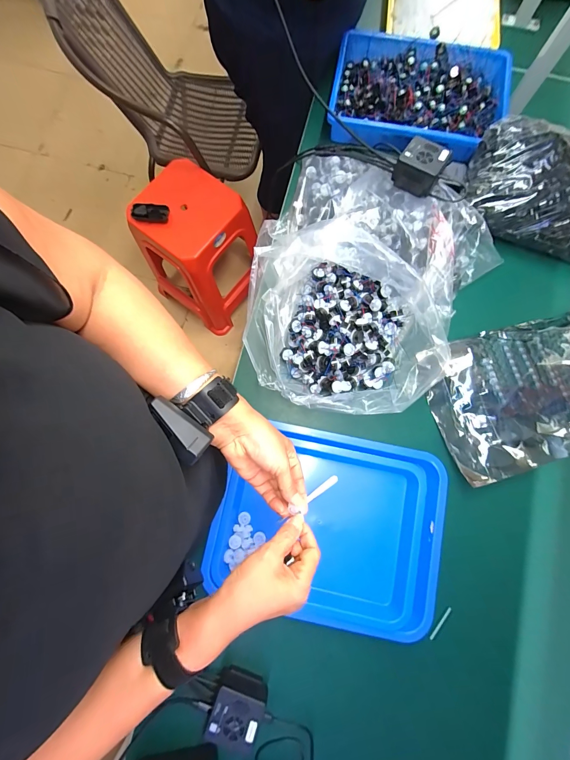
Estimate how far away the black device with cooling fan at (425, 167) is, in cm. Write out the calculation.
Edge pixels: (433, 142), (404, 191)
Actual span ≈ 10.4 cm
Span in the image = √((433 − 404)² + (191 − 142)²) = 57 px
Focal length ≈ 310 px
Depth = focal length × actual span ÷ span in the image = 310 × 10.4 ÷ 57 = 56.6 cm
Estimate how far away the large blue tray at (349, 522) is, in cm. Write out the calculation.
Edge pixels: (215, 516), (440, 564)
Actual span ≈ 40.1 cm
Span in the image = √((440 − 215)² + (564 − 516)²) = 230 px
Depth = focal length × actual span ÷ span in the image = 310 × 40.1 ÷ 230 = 54.0 cm
